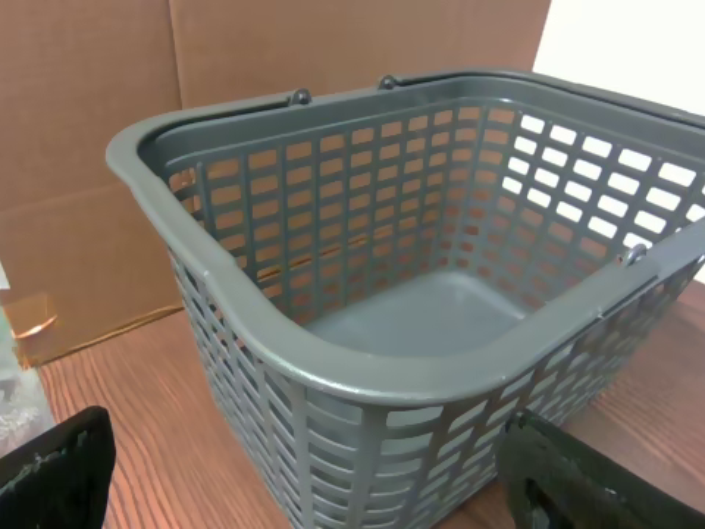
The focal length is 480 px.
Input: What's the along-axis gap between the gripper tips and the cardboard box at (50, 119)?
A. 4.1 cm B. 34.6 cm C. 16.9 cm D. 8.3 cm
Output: B
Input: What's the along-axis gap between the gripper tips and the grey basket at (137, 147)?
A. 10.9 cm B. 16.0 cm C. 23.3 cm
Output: C
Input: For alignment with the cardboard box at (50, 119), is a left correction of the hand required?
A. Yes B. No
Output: A
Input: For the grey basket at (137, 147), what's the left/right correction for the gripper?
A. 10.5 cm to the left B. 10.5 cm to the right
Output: A
